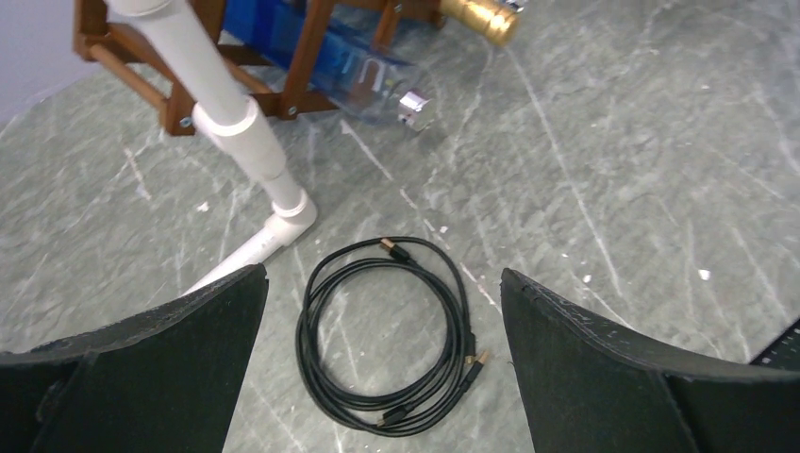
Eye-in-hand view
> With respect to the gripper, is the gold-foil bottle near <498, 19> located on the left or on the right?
right
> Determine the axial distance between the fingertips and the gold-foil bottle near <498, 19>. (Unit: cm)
26.3
